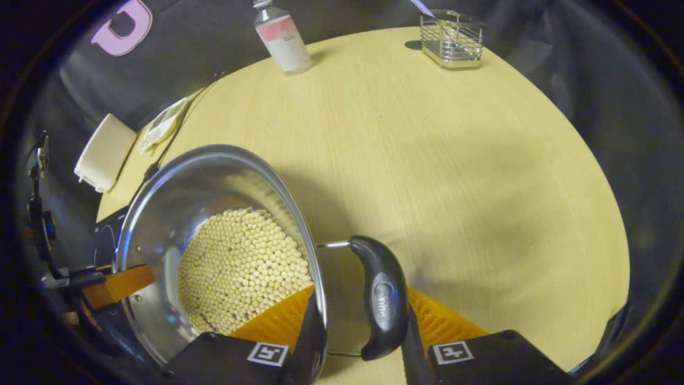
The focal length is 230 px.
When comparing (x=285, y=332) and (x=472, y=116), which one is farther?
(x=472, y=116)

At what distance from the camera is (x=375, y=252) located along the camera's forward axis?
10.7 cm

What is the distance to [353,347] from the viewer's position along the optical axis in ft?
0.448

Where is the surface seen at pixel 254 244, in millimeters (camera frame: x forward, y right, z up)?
(197, -84, -55)

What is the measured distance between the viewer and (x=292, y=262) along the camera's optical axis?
0.178 meters

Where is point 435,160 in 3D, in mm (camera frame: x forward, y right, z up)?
(202, 90, 35)

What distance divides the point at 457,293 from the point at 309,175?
18.7 cm

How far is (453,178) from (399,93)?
155 mm

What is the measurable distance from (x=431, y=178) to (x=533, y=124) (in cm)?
17.4

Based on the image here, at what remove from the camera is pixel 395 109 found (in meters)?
0.248

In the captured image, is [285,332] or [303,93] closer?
[285,332]

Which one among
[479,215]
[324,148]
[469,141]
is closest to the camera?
[479,215]

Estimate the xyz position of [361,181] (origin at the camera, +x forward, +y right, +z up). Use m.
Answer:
(0.210, 0.018, 0.012)

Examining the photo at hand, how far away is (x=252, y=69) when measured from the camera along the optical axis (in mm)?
433

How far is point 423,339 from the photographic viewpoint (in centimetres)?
7.1

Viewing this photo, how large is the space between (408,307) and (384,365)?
0.097m

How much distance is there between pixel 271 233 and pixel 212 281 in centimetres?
9.5

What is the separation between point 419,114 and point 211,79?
0.580 m

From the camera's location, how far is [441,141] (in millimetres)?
210

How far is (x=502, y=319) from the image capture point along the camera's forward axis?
4.60 inches

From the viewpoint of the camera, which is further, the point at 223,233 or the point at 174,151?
the point at 174,151

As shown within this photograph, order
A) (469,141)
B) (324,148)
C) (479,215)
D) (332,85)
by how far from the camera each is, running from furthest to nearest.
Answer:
(332,85) → (324,148) → (469,141) → (479,215)

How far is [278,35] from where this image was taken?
264mm
